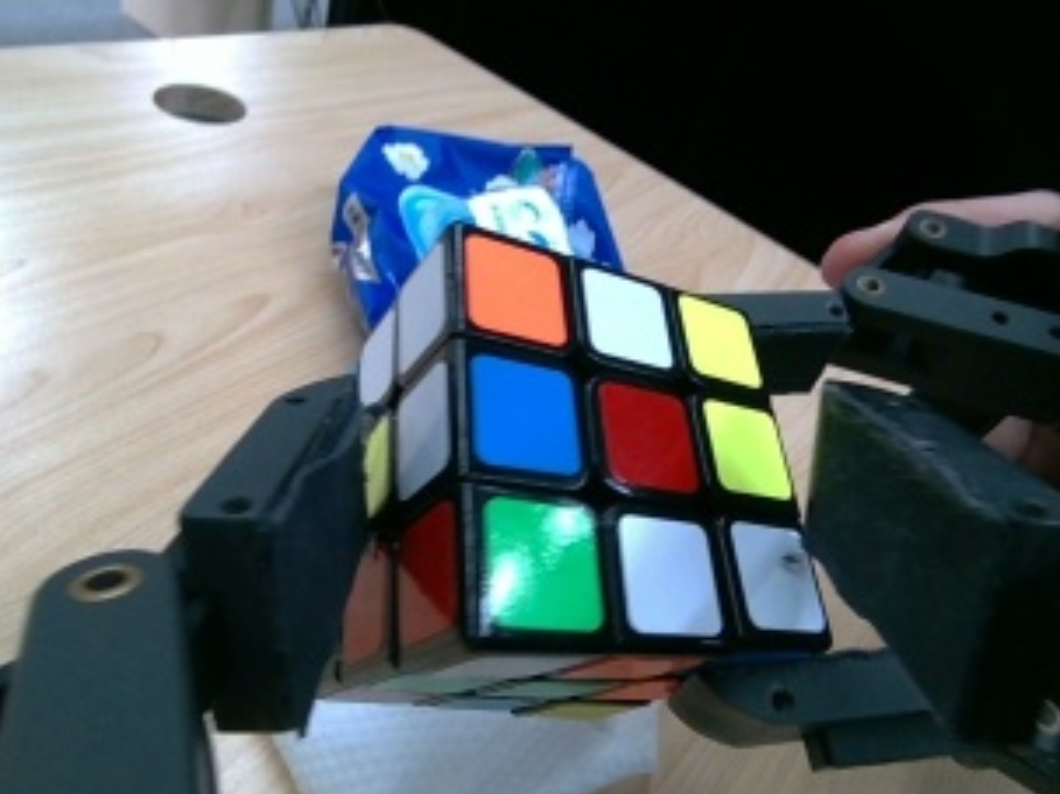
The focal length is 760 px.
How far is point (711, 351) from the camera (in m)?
0.128
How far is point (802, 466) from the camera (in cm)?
34.3
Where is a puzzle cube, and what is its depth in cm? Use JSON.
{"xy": [589, 561], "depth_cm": 10.0}
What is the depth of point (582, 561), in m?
0.099
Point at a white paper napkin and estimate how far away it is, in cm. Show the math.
Position in the image: (407, 774)
Opposite edges: (292, 769), (652, 769)
Size in pixels = 652 − 292 = 360 px
Actual size ≈ 10.0 cm
Depth = focal length × actual size / size in pixels = 760 × 10.0 / 360 = 21.1 cm
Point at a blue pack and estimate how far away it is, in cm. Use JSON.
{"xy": [428, 180], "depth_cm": 35.3}
